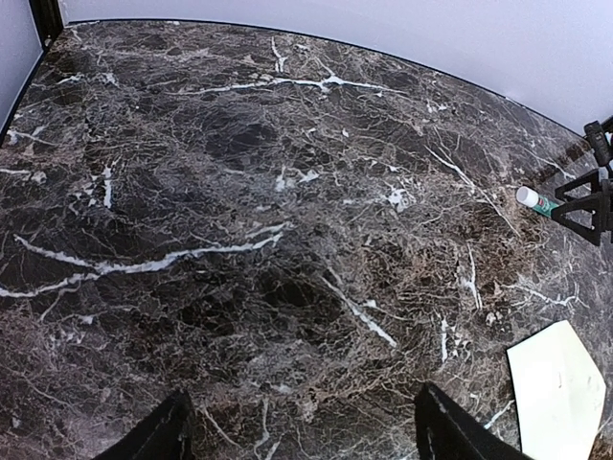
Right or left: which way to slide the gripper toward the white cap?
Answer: right
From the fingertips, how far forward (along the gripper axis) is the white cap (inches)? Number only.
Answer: 11.3
